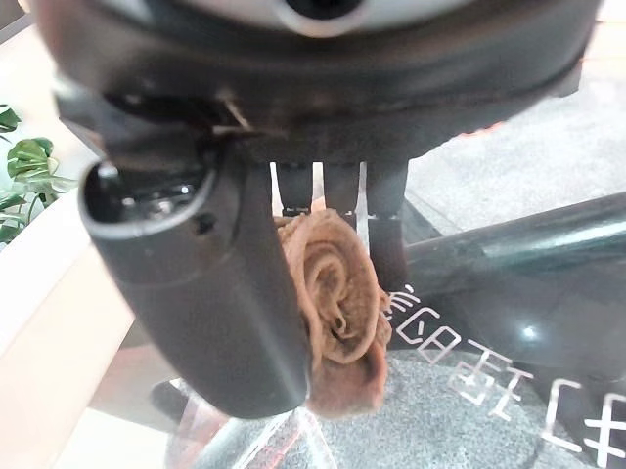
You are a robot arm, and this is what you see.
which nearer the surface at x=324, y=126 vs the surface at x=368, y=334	The surface at x=324, y=126
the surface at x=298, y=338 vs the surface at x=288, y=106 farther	The surface at x=298, y=338
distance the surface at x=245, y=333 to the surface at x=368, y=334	4.3 centimetres
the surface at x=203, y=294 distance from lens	6.1 centimetres
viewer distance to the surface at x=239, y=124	5.4 centimetres
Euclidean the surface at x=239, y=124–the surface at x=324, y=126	1.6 centimetres
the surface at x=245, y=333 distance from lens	6.9 centimetres
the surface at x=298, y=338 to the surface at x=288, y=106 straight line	5.8 centimetres
